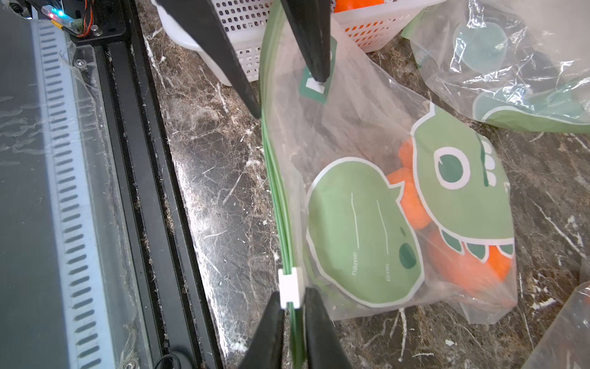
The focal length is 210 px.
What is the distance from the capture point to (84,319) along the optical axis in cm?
21.1

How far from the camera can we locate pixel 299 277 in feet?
0.27

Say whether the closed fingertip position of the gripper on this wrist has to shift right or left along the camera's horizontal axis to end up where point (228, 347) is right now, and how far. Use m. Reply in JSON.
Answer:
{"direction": "left", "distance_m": 0.072}

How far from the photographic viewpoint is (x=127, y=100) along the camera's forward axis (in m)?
0.28

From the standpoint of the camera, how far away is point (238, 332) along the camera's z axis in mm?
227

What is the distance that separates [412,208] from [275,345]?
7.12 inches

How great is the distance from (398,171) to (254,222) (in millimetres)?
173

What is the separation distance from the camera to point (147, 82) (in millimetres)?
287

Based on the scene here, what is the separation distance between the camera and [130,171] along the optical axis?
0.26m

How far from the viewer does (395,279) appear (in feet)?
0.49

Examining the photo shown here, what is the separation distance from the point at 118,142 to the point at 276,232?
0.23m

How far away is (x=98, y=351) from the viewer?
0.21 meters

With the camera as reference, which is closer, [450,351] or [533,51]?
[450,351]

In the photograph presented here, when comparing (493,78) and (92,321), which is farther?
(493,78)

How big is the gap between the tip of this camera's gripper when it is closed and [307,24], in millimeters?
129

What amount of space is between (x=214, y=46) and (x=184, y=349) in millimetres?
267

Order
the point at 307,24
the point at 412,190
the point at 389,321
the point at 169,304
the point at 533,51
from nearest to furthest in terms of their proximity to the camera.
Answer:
the point at 307,24
the point at 412,190
the point at 169,304
the point at 389,321
the point at 533,51

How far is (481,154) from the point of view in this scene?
0.23 meters

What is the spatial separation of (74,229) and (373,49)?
46.4cm

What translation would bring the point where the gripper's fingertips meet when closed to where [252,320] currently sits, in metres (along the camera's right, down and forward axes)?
(-0.048, 0.093, 0.136)

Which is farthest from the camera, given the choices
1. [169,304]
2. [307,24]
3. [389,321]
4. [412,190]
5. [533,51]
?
[533,51]

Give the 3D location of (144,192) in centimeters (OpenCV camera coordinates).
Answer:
(-18.4, 1.1, 25.2)

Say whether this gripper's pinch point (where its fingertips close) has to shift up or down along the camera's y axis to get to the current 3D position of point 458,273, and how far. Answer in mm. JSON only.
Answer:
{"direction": "down", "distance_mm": 29}

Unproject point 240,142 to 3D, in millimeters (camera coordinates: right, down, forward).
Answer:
(-73, -53, 282)

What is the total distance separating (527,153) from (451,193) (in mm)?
262

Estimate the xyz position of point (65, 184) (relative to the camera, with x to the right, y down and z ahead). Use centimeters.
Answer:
(-26.9, 0.2, 24.1)

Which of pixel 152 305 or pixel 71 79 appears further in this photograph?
pixel 71 79
